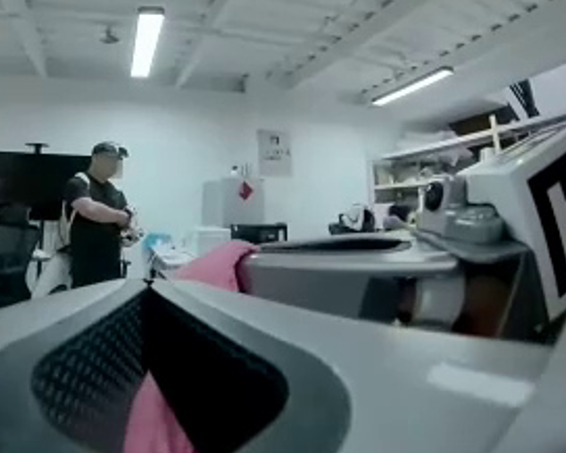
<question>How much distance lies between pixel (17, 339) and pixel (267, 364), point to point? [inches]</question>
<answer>2.3 inches</answer>
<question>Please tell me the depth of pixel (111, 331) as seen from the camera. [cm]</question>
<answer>8.3 centimeters</answer>
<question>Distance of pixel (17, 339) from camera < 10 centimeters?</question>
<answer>yes</answer>
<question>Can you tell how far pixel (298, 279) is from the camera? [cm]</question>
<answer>19.2 centimeters</answer>
